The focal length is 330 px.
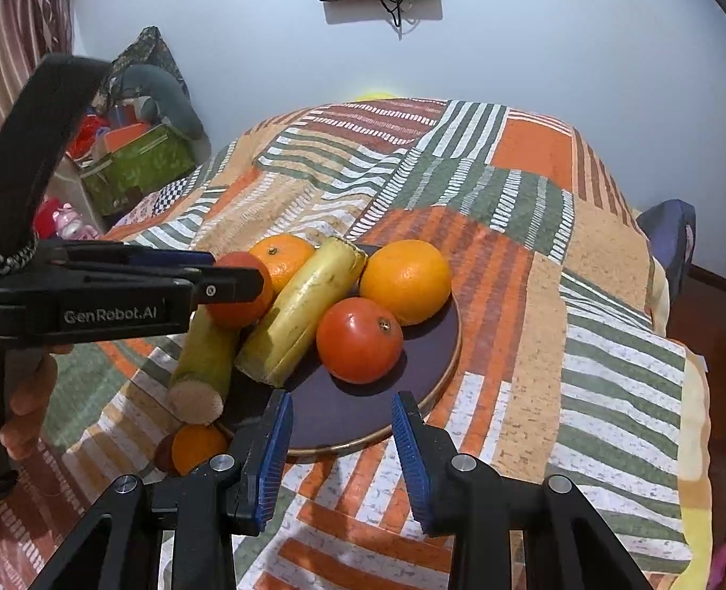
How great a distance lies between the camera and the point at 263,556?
0.120 meters

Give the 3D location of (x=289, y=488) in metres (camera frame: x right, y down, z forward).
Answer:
(-0.038, 0.102, 0.150)

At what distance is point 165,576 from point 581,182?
1.815 ft

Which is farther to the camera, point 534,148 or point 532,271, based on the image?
point 534,148

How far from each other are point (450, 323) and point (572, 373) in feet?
0.298

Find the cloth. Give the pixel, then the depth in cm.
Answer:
[509, 299], 23.3 cm

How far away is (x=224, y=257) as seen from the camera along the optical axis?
0.614ft

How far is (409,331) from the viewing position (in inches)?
8.59

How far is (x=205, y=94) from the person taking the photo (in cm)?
117.6

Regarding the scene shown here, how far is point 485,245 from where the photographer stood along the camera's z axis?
30.0 centimetres

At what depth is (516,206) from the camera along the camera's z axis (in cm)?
30.5

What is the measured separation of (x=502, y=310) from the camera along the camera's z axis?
224mm

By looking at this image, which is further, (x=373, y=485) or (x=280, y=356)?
(x=280, y=356)

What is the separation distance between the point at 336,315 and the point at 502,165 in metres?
0.316

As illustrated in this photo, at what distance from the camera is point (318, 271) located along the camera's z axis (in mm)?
198

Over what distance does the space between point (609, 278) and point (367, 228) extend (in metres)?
0.264

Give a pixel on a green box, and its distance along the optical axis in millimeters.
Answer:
(137, 167), 1104 millimeters

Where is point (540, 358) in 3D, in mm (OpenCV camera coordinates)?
(117, 39, 190)

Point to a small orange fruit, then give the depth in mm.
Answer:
[198,445], 148 mm
